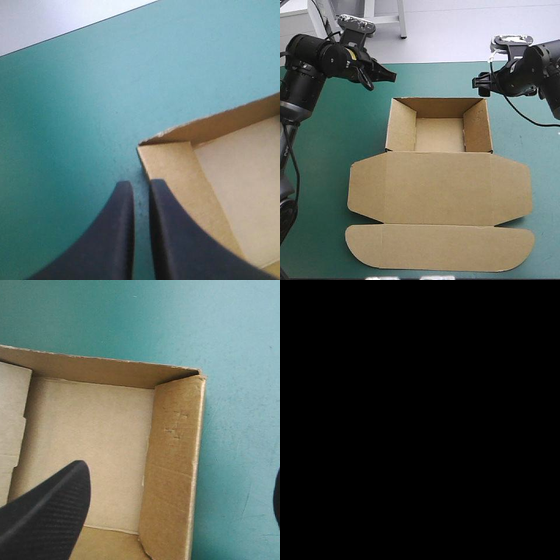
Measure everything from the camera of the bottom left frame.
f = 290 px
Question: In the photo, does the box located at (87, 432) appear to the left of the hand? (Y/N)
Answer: Y.

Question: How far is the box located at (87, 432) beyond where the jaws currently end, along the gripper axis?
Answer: 9.1 in.

